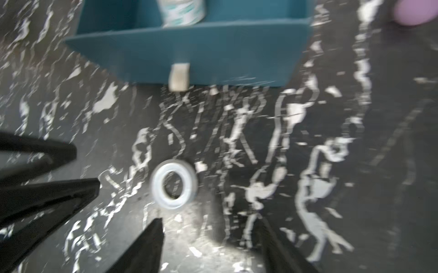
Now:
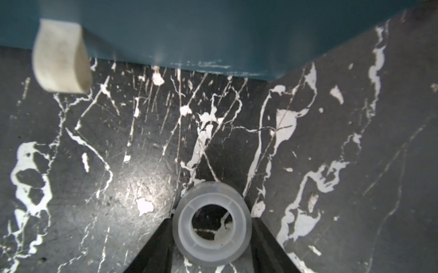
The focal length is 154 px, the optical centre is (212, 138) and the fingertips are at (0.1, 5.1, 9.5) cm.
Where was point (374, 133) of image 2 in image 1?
[372, 116]
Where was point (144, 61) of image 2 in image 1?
[207, 82]
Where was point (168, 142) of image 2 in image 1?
[217, 126]
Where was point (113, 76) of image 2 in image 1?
[191, 91]
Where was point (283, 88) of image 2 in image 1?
[292, 90]
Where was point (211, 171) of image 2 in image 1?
[246, 144]
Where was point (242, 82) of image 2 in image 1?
[265, 89]
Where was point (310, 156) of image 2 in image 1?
[317, 134]
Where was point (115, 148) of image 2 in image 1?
[187, 130]
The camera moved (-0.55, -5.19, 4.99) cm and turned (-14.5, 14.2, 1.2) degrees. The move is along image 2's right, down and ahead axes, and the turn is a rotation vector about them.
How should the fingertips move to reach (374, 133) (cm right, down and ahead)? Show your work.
In image 1: (372, 116)
Lens distortion: small
Without the rotation = (372, 116) rotated by (14.5, -14.2, -1.2) degrees = (314, 80)
Disparity in x = 314 - 374 = -60 px
Pixels from centre = 314 - 212 = 102 px
Depth = (focal length · move right - pixels from centre · move ahead) / disparity = (154 · (-0.55) - 102 · 4.99) / (-60) = (-84.7 - 508.98) / (-60) = -593.68 / (-60) = 9.9 cm
Right of the camera = (x - centre x) · depth / focal length = (374 - 212) · 9.9 / 154 = 10.4 cm
Down from the camera = (y - centre y) · depth / focal length = (133 - 138) · 9.9 / 154 = -0.3 cm
From the fingertips = (right, down, depth) - fingertips = (10.4, -0.3, 9.9) - (0.1, 5.1, 9.5) = (10.3, -5.4, 0.4) cm
Between the fingers? no
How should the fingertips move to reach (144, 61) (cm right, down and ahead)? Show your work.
In image 1: (207, 82)
Lens distortion: small, but non-square pixels can throw off triangulation
Depth ≈ 8.4 cm
Right of the camera ≈ -3.7 cm
Down from the camera ≈ -3.9 cm
From the fingertips = (right, down, depth) - fingertips = (-3.7, -3.9, 8.4) - (0.1, 5.1, 9.5) = (-3.8, -9.0, -1.1) cm
Between the fingers? no
